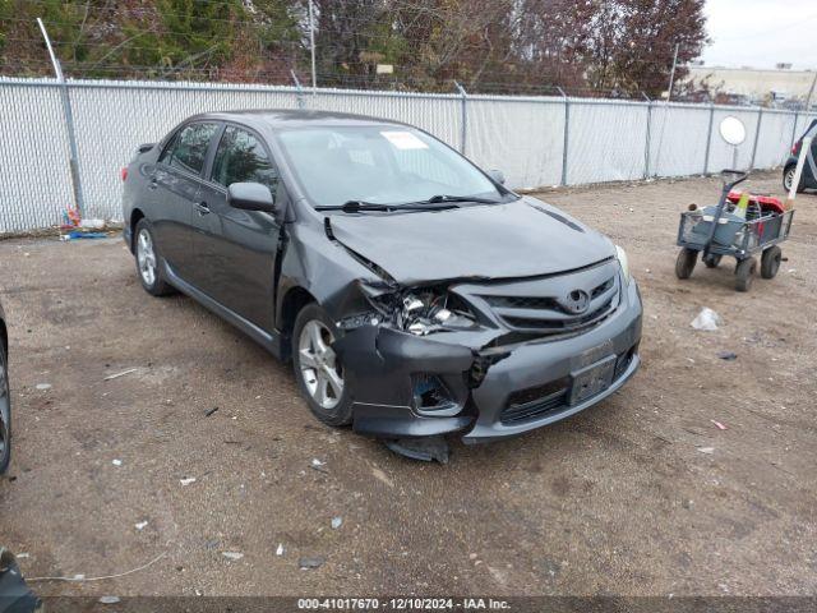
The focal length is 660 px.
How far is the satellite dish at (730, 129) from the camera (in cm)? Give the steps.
Endpoints: (732, 116), (732, 145)
Actual size ~ 31.7 cm
Size in pixels = 145 - 116 = 29 px
Distance from the camera = focal length * actual size / size in pixels = 660 * 31.7 / 29 = 721.4 cm
